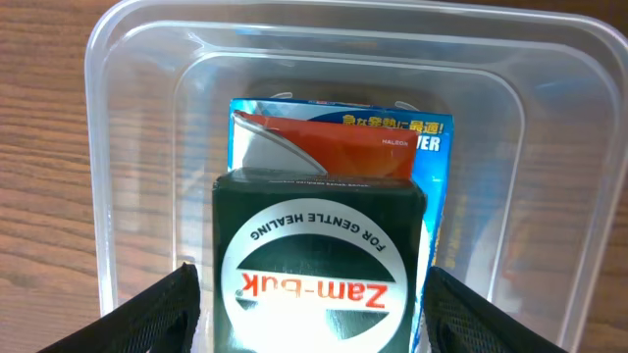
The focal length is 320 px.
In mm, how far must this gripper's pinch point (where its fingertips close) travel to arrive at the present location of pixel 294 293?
5

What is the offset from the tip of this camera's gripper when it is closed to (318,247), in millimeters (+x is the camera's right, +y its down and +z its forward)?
(2, -14, -2)

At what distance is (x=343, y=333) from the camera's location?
9.6 cm

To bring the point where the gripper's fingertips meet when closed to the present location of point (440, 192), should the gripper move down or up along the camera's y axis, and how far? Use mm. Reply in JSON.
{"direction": "up", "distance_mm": 27}

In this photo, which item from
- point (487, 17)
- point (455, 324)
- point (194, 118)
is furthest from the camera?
point (194, 118)

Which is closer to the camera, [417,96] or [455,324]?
[455,324]

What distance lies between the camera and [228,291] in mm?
96

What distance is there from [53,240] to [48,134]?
0.072m

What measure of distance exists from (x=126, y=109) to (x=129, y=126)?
0.034ft

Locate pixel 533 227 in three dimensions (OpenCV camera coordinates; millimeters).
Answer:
(126, 30, 179)

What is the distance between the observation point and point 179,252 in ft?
0.670

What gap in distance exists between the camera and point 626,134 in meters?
0.164

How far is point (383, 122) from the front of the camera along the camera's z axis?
0.142m

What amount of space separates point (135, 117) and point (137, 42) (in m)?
0.042

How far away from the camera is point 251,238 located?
0.306ft

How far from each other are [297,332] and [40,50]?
0.709 ft

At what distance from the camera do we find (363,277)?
0.306 feet

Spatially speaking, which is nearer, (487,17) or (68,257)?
(487,17)

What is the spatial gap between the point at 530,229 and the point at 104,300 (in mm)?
275

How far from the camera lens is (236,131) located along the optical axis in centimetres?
13.1

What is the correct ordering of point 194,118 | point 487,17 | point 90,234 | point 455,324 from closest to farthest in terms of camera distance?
point 455,324, point 487,17, point 194,118, point 90,234

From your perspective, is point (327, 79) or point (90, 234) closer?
point (327, 79)

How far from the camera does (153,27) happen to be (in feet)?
0.579

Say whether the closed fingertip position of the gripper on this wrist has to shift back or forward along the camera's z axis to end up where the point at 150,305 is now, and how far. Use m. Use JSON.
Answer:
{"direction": "back", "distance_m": 0.027}

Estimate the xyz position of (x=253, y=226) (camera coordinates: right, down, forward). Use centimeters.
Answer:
(-1.7, 1.5, 9.3)

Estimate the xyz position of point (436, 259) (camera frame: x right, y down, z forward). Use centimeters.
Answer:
(7.4, 5.0, 18.8)

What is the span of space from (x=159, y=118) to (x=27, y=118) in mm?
86
